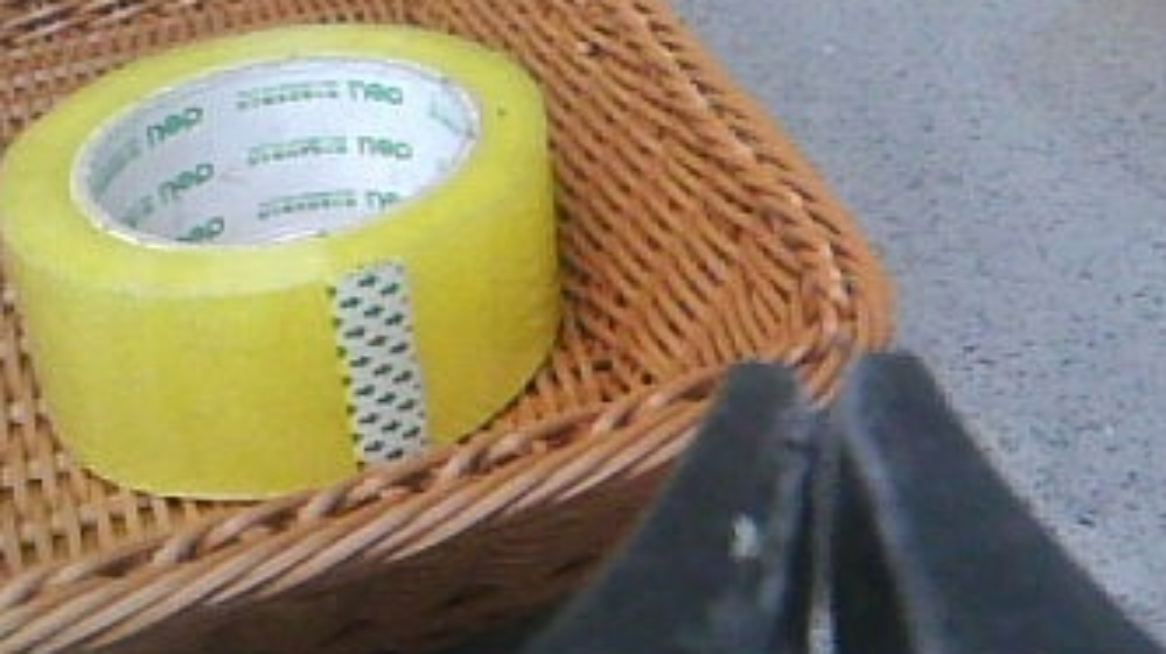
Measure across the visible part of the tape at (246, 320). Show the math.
Physical size ≈ 10.1 cm
Opposite edges: (22, 312), (550, 206)
Apparent size = √((550 − 22)² + (312 − 206)²) = 539 px
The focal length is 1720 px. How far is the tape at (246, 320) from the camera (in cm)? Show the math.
Distance from the camera = focal length × physical size ÷ apparent size = 1720 × 10.1 ÷ 539 = 32.2 cm
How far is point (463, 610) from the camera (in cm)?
31.2
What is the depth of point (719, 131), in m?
0.364
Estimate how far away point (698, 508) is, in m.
0.089
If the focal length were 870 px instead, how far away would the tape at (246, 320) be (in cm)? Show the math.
Distance from the camera = focal length × physical size ÷ apparent size = 870 × 10.1 ÷ 539 = 16.3 cm
